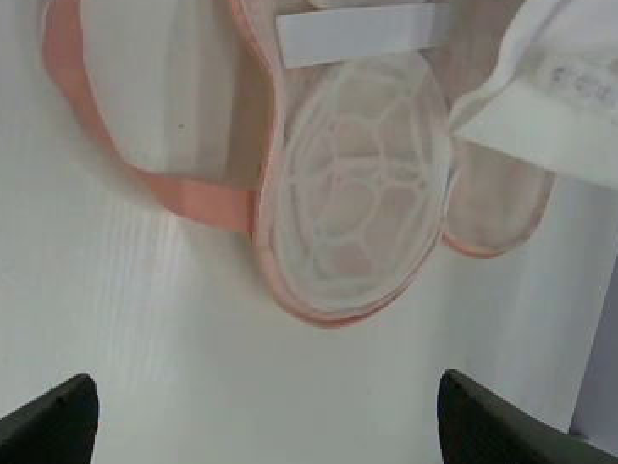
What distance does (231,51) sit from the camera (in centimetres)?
31.6

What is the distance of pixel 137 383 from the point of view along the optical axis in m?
0.310

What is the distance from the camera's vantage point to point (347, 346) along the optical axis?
1.395 feet

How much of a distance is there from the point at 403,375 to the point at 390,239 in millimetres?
124

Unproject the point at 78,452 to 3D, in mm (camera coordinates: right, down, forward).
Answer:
(-47, 45, 129)

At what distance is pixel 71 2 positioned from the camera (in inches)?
10.04

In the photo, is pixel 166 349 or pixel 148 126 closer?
pixel 148 126

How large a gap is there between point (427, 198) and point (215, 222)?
164 mm

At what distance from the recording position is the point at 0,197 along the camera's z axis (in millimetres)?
248

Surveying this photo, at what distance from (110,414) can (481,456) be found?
0.229m

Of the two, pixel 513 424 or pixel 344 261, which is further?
pixel 344 261

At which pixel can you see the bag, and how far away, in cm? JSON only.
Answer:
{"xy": [347, 182], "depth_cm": 38.9}

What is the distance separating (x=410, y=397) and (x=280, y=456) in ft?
0.449

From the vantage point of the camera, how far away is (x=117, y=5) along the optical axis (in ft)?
0.890

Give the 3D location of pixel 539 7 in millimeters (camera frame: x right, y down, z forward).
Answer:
(104, -101, 320)

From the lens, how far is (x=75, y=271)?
27.6cm

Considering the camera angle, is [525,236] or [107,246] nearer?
[107,246]

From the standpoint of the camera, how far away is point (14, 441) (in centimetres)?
9.7
